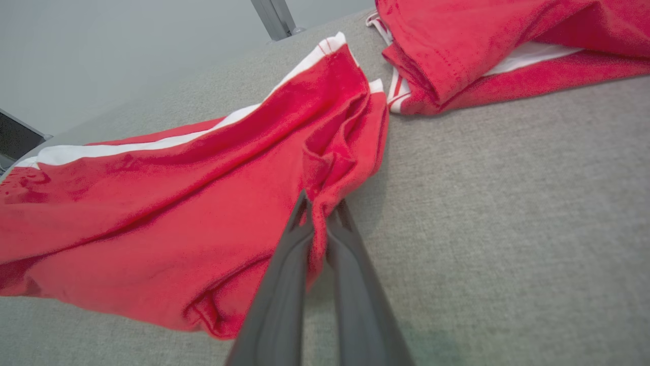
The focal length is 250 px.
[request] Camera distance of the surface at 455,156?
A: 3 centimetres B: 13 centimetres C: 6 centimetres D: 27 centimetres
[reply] B
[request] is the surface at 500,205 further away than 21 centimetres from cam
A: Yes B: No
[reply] B
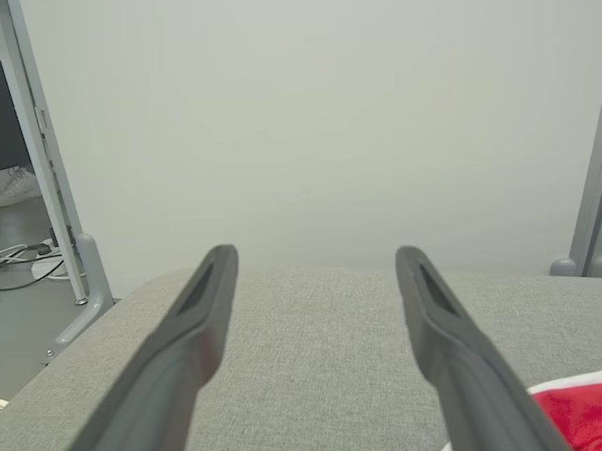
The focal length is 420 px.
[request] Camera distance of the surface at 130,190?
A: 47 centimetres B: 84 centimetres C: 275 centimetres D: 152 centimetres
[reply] B
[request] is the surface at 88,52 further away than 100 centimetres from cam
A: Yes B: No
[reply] B
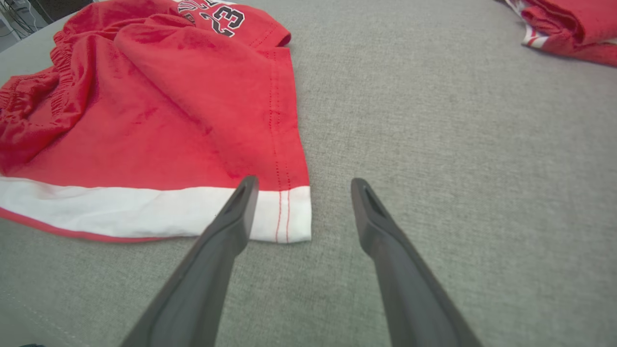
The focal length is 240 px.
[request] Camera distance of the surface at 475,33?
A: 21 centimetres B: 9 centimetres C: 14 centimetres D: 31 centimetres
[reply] A
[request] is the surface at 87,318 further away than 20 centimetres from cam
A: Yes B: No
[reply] B
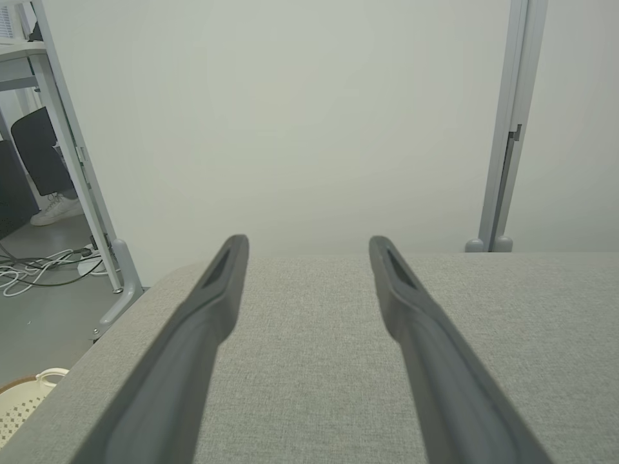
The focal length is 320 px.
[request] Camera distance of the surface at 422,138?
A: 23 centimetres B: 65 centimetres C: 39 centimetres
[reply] B
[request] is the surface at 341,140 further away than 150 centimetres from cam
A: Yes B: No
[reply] B
